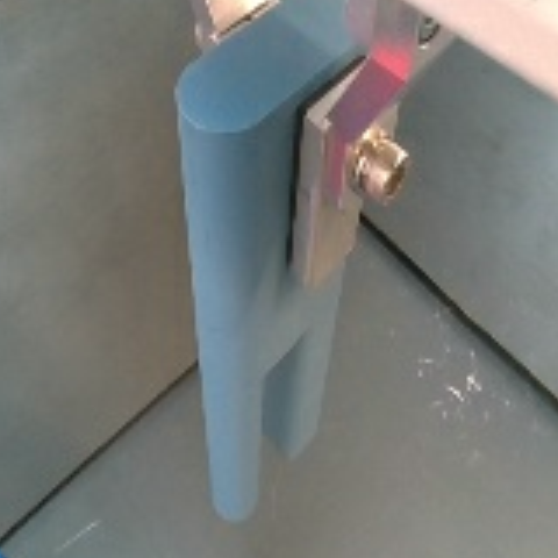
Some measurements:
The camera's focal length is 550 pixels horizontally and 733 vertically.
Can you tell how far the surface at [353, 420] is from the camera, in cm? 37.2 centimeters.
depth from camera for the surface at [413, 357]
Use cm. 39.9 centimeters.
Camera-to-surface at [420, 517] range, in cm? 34.0 centimeters.
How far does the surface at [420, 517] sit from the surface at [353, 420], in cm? 6.4 centimeters.
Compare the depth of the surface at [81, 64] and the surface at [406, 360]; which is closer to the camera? The surface at [81, 64].
